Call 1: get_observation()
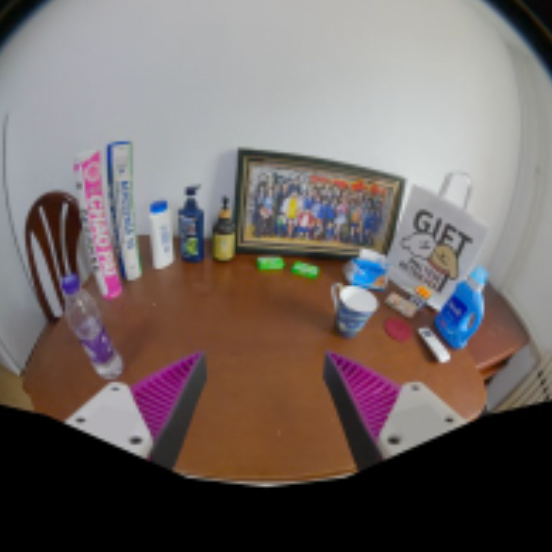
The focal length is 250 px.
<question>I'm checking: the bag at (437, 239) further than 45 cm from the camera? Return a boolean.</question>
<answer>True</answer>
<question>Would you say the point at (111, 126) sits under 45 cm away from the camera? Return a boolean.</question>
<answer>False</answer>
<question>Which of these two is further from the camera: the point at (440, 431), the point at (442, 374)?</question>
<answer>The point at (442, 374)</answer>
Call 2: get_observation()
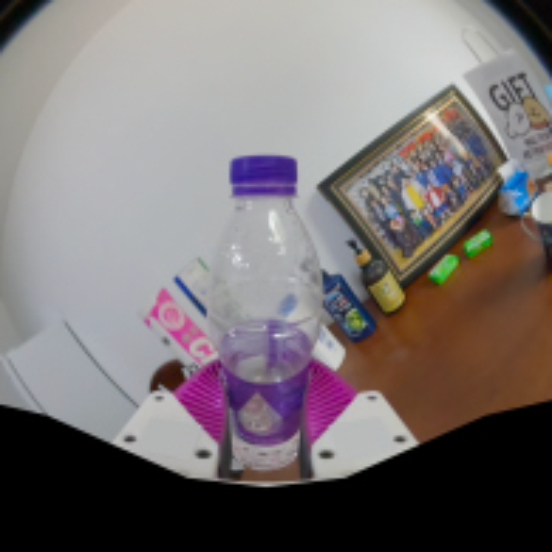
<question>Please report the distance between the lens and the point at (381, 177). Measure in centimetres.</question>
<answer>About 54.8 cm</answer>
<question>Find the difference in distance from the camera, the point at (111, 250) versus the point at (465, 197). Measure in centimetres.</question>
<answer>About 25.3 cm</answer>
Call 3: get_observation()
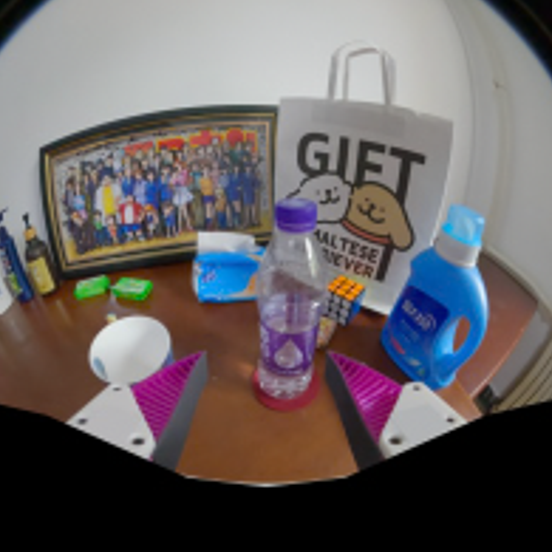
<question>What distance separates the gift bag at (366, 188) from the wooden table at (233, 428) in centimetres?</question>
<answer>About 37.1 cm</answer>
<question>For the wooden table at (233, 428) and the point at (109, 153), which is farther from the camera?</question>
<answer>The point at (109, 153)</answer>
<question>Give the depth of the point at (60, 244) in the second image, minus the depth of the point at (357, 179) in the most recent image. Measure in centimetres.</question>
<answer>44.1 cm</answer>
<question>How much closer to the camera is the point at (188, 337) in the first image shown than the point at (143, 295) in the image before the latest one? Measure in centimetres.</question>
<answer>26.7 cm</answer>
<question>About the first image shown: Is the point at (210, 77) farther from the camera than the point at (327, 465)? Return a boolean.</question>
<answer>True</answer>
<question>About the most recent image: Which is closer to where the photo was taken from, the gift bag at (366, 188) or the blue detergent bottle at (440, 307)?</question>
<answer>The blue detergent bottle</answer>
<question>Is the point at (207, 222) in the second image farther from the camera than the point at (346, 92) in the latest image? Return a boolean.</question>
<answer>True</answer>
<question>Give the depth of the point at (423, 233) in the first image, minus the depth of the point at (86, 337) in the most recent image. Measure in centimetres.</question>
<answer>35.8 cm</answer>
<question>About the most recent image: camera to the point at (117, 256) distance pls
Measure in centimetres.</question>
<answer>About 48.4 cm</answer>
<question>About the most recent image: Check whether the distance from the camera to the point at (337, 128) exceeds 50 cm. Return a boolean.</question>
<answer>False</answer>
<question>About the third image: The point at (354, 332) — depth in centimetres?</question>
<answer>About 38.9 cm</answer>
